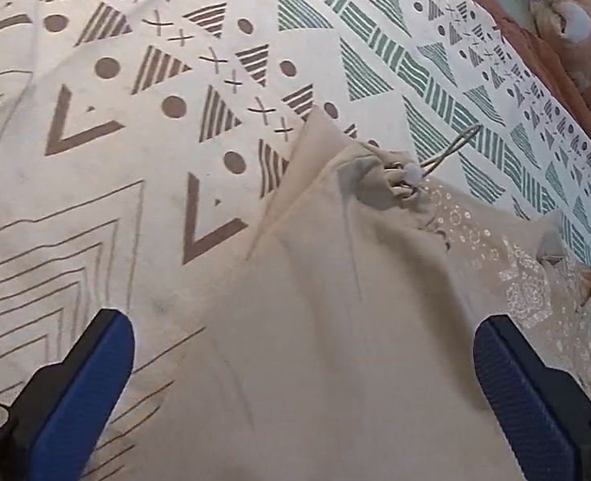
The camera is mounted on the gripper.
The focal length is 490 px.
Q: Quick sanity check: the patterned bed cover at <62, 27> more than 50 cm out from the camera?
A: nope
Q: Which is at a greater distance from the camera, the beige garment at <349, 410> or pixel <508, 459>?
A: Pixel <508, 459> sits farther back.
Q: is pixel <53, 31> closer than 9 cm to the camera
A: nope
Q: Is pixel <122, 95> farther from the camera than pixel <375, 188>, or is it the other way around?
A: Pixel <375, 188> is deeper.
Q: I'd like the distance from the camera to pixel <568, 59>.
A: Approximately 86.8 cm.
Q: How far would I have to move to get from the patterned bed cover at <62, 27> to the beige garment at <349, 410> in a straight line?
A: 24.9 cm or so.
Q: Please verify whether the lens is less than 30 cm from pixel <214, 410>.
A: yep
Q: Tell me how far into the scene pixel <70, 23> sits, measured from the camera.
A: 23.4 cm from the camera.
